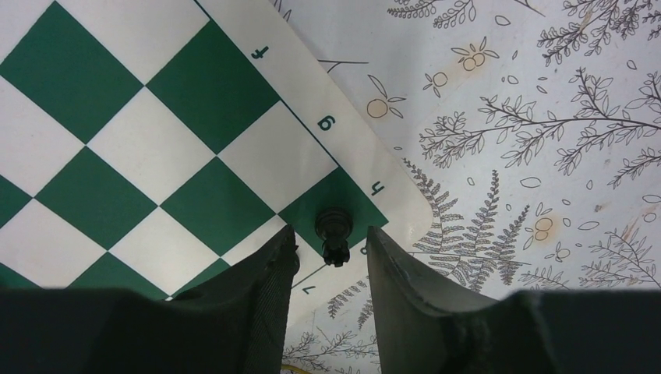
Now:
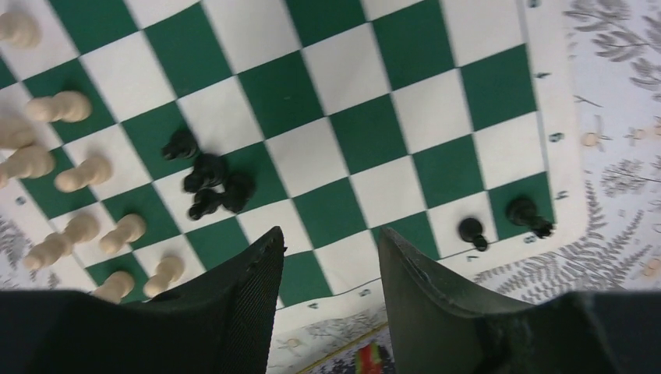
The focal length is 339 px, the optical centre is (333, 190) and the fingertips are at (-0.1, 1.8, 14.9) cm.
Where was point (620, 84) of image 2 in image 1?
[380, 24]
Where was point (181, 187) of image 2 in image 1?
out of view
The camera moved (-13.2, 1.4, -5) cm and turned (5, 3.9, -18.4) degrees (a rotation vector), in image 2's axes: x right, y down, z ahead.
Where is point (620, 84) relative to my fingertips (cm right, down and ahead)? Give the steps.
In image 1: (380, 24)
Lens distortion: small
Corrected for the turn = (380, 24) rotated by (-5, -3.9, 18.4) degrees = (399, 79)
Parallax in x = 399 − 620 = -221 px
Pixels from centre = 399 − 333 = 66 px
Depth = (focal length × move right − pixels from centre × move ahead) ÷ parallax = (339 × (-13.2) − 66 × (-5)) ÷ (-221) = (-4474.8 − (-330)) ÷ (-221) = -4144.8 ÷ (-221) = 18.8 cm
Right of the camera ≈ 16.2 cm
Down from the camera ≈ -6.0 cm
From the fingertips = (right, down, depth) − fingertips = (16.2, -6.0, 18.8) − (-0.1, 1.8, 14.9) = (16.3, -7.8, 3.9) cm
Between the fingers? no
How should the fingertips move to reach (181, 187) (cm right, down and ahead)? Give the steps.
In image 1: out of view, so can't triangulate
Depth ≈ 20.0 cm
Right of the camera = (x − centre x) × depth ÷ focal length = (181 − 333) × 20.0 ÷ 339 = -9.0 cm
Down from the camera = (y − centre y) × depth ÷ focal length = (187 − 190) × 20.0 ÷ 339 = -0.2 cm
From the fingertips = (right, down, depth) − fingertips = (-9.0, -0.2, 20.0) − (-0.1, 1.8, 14.9) = (-8.9, -2.0, 5.1) cm
Between the fingers? no
